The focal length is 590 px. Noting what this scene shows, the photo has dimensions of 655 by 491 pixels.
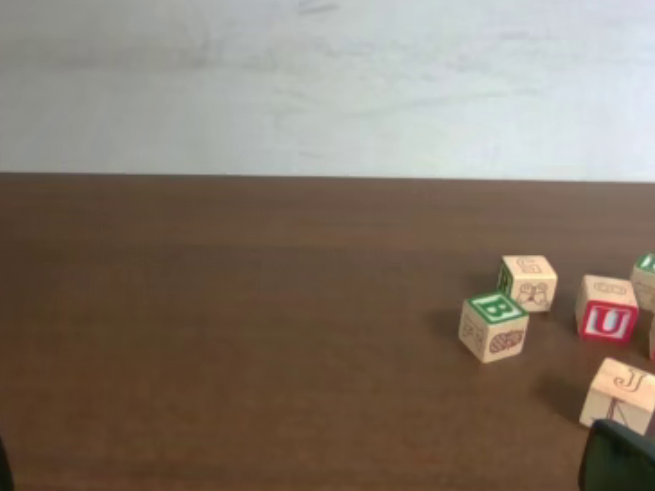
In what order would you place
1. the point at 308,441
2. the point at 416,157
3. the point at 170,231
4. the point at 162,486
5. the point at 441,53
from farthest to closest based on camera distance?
1. the point at 416,157
2. the point at 441,53
3. the point at 170,231
4. the point at 308,441
5. the point at 162,486

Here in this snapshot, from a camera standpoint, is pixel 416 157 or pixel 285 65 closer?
pixel 285 65

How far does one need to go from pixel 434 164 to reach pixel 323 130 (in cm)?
12.3

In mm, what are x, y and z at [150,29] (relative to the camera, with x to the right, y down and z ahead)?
(-174, -211, 563)

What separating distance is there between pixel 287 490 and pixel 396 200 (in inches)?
13.68

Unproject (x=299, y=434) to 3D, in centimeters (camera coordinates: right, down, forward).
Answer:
(-1.6, 10.4, 32.0)

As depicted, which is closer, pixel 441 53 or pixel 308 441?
pixel 308 441

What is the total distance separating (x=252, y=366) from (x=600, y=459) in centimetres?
29.5

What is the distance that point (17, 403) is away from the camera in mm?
336

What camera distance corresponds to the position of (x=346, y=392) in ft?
1.143

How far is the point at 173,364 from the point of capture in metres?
0.368

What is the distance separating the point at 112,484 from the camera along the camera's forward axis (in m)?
0.289

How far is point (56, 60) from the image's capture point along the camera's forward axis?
1.901ft

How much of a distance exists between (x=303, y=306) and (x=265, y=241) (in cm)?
10.3

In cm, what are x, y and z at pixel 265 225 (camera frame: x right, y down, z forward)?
(-5.7, -1.8, 53.3)

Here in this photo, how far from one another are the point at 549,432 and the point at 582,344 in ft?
0.290

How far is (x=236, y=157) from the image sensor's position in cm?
62.6

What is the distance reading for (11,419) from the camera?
0.325 m

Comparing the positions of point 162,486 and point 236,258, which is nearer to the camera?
point 162,486

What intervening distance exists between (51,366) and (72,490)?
104mm

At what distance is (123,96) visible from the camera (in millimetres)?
595

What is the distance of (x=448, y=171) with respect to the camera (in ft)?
2.060

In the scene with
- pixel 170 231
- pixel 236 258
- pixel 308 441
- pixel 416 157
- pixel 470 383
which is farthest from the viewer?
pixel 416 157
